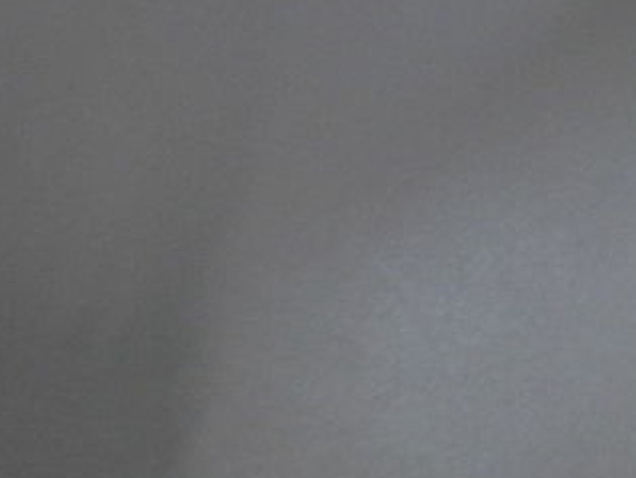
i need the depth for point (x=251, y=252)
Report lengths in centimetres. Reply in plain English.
24.3 centimeters, roughly.

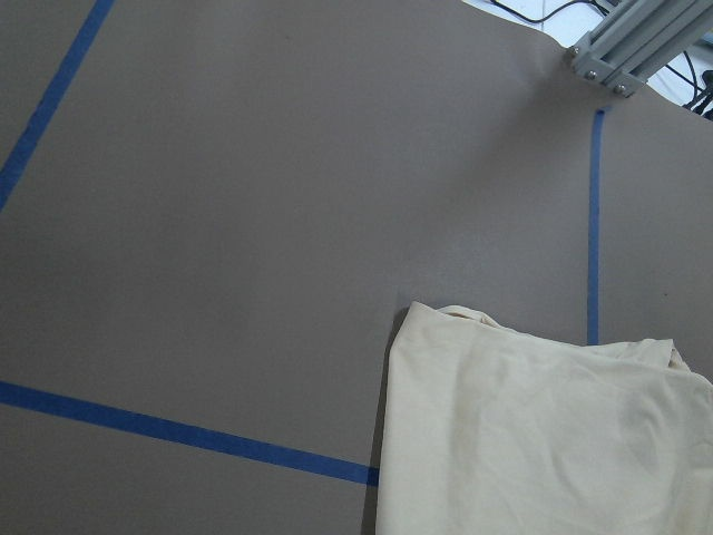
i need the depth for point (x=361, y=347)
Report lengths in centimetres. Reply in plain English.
32.3 centimeters, roughly.

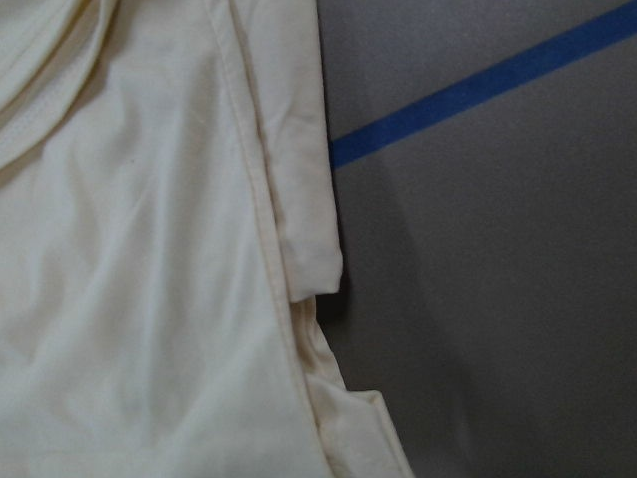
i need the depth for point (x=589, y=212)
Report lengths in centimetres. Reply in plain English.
14.5 centimeters, roughly.

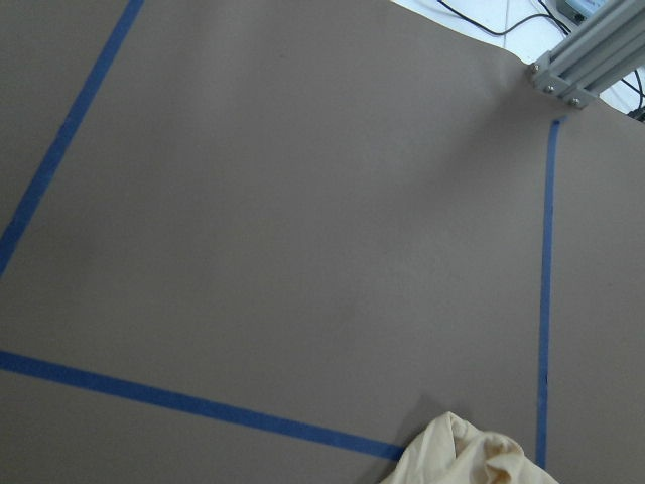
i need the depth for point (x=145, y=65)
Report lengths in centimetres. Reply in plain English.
27.5 centimeters, roughly.

